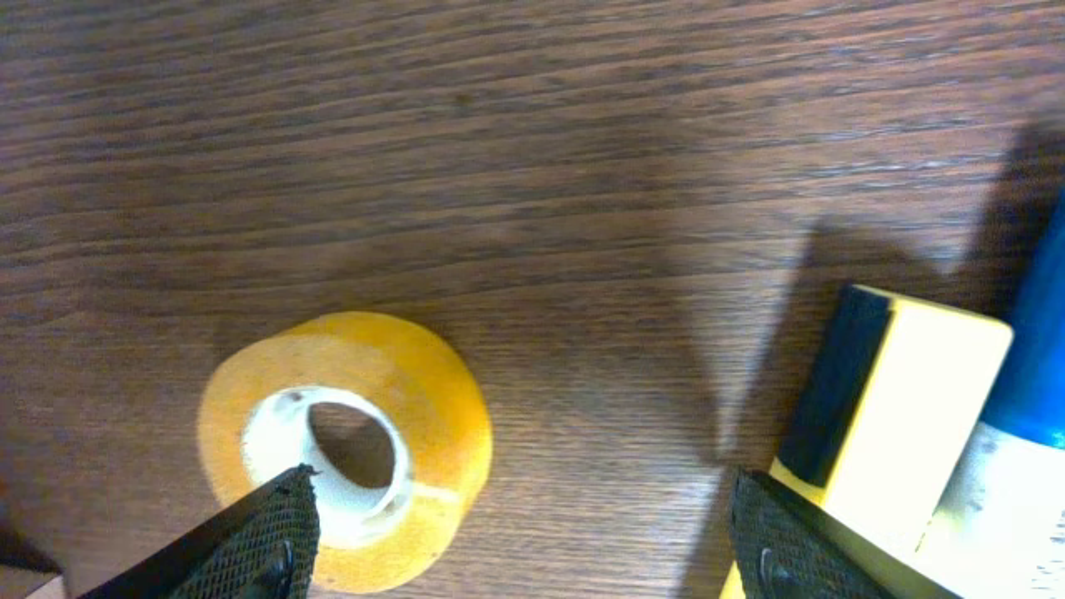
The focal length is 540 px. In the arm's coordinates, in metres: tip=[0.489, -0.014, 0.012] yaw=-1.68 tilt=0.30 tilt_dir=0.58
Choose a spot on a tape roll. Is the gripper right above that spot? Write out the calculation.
Tape roll: at (360, 360)
Going straight down, the gripper lands at: (544, 447)
Error right in the picture ~ -0.032 m
Error up in the picture ~ 0.023 m
Picture right, in the arm's axes = (cos(yaw), sin(yaw)) = (cos(-1.68), sin(-1.68)) = (-0.109, -0.994)
Picture up, in the arm's axes = (-sin(yaw), cos(yaw)) = (0.994, -0.109)
Move = error right * picture right + error up * picture up = -0.032 * (-0.109, -0.994) + 0.023 * (0.994, -0.109) = (0.026, 0.029) m
Goal = tip + move = (0.489, -0.014) + (0.026, 0.029) = (0.515, 0.015) m
Distance to move = sqrt(0.026**2 + 0.029**2) = 0.039 m
Lined up (within 0.02 m)? 0.039 >= 0.02, so no
